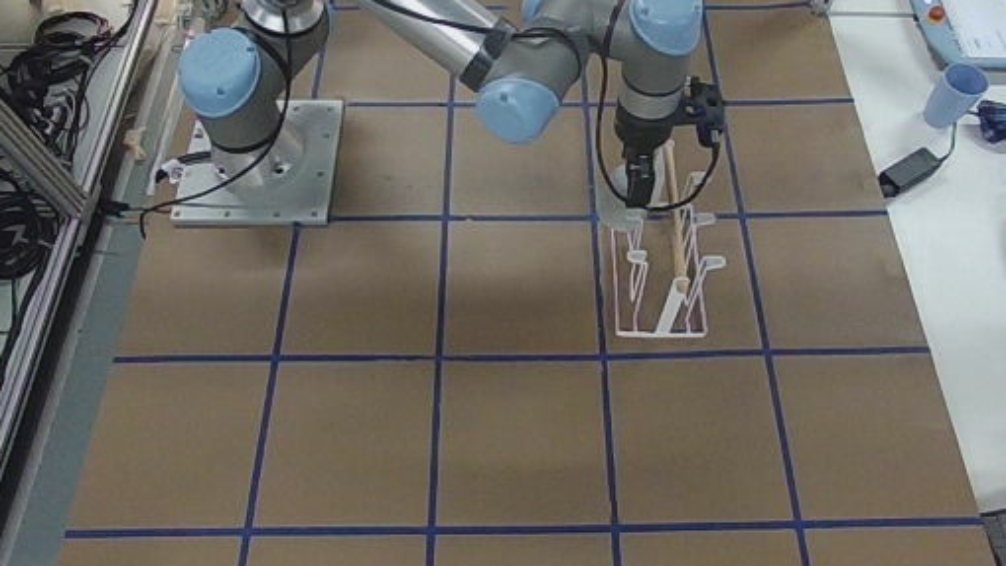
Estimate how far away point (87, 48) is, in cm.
226.9
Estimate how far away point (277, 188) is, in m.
1.190
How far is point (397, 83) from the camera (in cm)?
132.2
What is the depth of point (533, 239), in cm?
116.4
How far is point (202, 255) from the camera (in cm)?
115.0
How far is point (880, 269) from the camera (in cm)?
112.9
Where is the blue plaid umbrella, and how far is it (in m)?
(997, 121), 1.331 m
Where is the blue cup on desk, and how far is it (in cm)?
(959, 85), 130.8 cm
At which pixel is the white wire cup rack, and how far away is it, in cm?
(657, 271), 113.1 cm
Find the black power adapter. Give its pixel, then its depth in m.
(902, 174), 1.286 m
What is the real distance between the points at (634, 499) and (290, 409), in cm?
49.0
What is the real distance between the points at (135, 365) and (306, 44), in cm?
53.7
